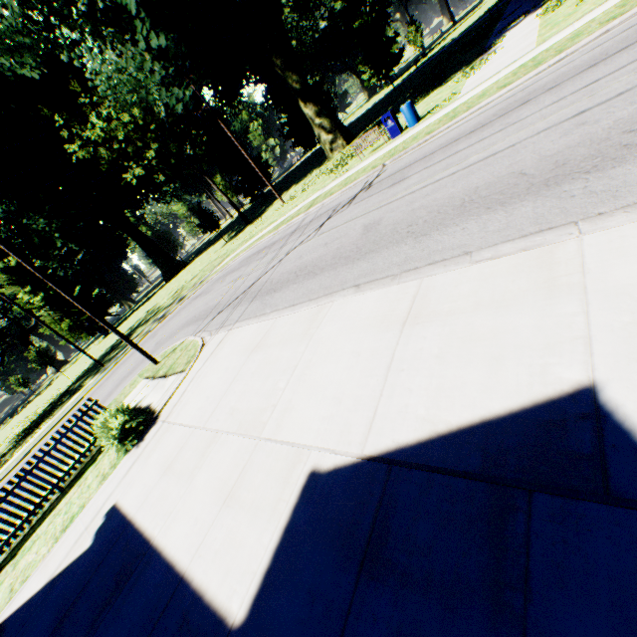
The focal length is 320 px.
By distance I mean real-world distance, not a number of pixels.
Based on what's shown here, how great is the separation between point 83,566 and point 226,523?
376 cm

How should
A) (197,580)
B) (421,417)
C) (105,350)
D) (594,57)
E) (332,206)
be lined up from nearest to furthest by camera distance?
(421,417) < (197,580) < (594,57) < (332,206) < (105,350)

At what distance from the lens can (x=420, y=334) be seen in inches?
173

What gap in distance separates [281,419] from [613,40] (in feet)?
38.8

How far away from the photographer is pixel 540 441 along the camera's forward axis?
2625 mm

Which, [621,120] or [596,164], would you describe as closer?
[596,164]

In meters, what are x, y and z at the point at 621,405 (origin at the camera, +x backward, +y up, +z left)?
(-2.44, -0.67, -2.32)

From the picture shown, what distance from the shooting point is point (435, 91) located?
1981 centimetres

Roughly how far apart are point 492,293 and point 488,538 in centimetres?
283

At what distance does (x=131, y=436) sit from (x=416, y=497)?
8113mm

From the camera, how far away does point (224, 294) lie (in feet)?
50.6

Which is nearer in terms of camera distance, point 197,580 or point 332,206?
point 197,580

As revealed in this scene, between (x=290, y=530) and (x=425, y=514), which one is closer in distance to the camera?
(x=425, y=514)

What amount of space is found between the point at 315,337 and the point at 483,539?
4.26m

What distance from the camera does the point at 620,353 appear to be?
2.68m

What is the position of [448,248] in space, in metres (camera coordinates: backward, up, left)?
(-5.65, 1.25, -2.31)

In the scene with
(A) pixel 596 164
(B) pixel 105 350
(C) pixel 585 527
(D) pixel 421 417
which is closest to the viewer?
(C) pixel 585 527

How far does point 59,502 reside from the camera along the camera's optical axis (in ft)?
29.5

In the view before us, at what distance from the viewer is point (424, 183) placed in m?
8.90

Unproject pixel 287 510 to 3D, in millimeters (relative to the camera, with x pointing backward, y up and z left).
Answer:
(-3771, -2269, 371)

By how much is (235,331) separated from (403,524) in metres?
7.95

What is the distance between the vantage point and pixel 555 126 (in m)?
6.40

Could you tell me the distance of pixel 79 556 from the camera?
607 cm
